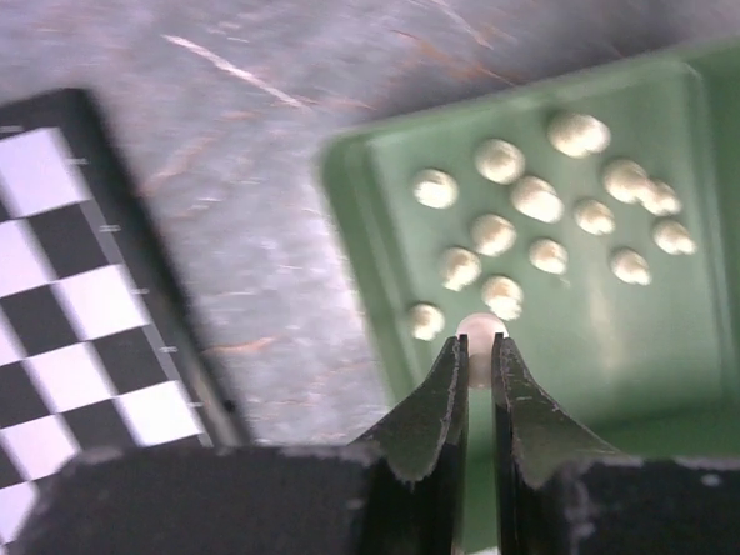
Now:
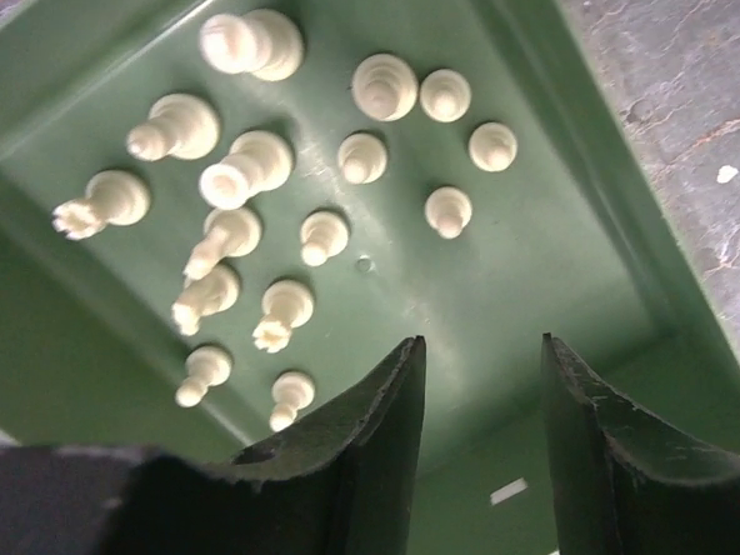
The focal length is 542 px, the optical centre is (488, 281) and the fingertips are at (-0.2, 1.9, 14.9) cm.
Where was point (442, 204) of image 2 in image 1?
[630, 261]
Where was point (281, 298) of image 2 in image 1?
[502, 287]
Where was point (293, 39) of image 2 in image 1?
[602, 138]
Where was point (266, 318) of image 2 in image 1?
[491, 295]
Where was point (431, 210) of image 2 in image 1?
[620, 263]
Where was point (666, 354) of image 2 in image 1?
[726, 413]
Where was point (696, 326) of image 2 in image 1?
out of view
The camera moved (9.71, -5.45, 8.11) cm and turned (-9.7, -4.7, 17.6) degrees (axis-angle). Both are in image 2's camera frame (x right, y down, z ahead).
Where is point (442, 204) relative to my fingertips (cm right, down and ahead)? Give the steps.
Match in image 1: (630, 261)
Lens distortion: small
Corrected for the turn = (630, 261) rotated by (9.7, 4.7, -17.6) degrees = (655, 116)
Shift in x = 655 − 442 = 213 px
Pixels from centre = 655 − 488 = 167 px
Depth = (focal length × move right − pixels from centre × move ahead) ÷ shift = (542 × 9.71 − 167 × 8.11) ÷ 213 = (5262.82 − 1354.37) ÷ 213 = 3908.45 ÷ 213 = 18.3 cm
Right of the camera = (x − centre x) × depth ÷ focal length = (442 − 488) × 18.3 ÷ 542 = -1.6 cm
Down from the camera = (y − centre y) × depth ÷ focal length = (204 − 281) × 18.3 ÷ 542 = -2.6 cm
From the fingertips = (right, down, depth) − fingertips = (-1.6, -2.6, 18.3) − (-0.2, 1.9, 14.9) = (-1.4, -4.5, 3.4) cm
Between the fingers? no
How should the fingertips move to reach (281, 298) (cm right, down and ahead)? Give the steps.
Match in image 1: (502, 287)
Lens distortion: small
Corrected for the turn = (502, 287) rotated by (9.7, 4.7, -17.6) degrees = (534, 184)
Shift in x = 534 − 281 = 253 px
Pixels from centre = 534 − 488 = 46 px
Depth = (focal length × move right − pixels from centre × move ahead) ÷ shift = (542 × 9.71 − 46 × 8.11) ÷ 253 = (5262.82 − 373.06) ÷ 253 = 4889.76 ÷ 253 = 19.3 cm
Right of the camera = (x − centre x) × depth ÷ focal length = (281 − 488) × 19.3 ÷ 542 = -7.4 cm
Down from the camera = (y − centre y) × depth ÷ focal length = (298 − 281) × 19.3 ÷ 542 = 0.6 cm
From the fingertips = (right, down, depth) − fingertips = (-7.4, 0.6, 19.3) − (-0.2, 1.9, 14.9) = (-7.2, -1.3, 4.4) cm
Between the fingers? no
